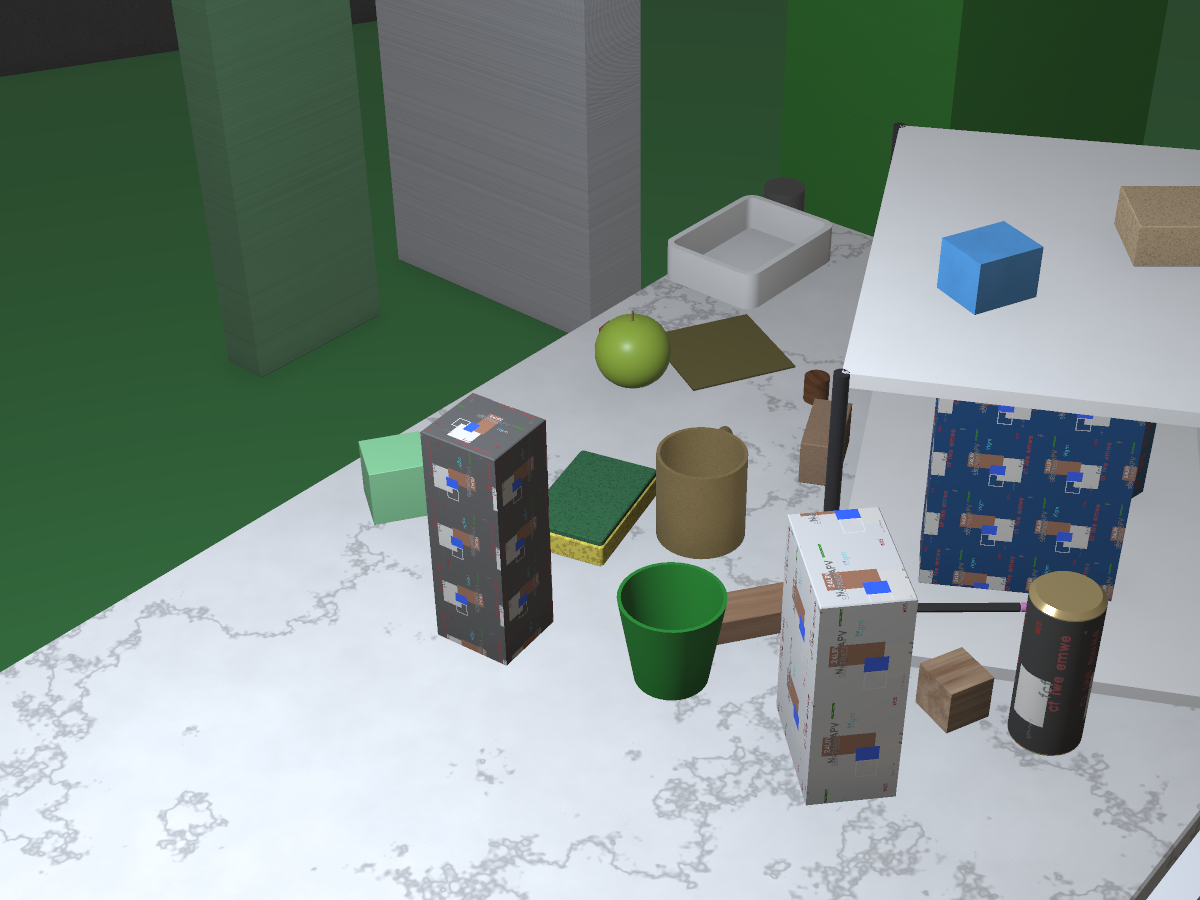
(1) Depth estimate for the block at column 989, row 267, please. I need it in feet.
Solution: 4.1 ft
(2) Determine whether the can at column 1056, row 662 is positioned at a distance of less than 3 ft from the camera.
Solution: No
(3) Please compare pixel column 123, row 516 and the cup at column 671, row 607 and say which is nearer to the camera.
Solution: The cup at column 671, row 607
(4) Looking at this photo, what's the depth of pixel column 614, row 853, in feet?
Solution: 3.9 ft
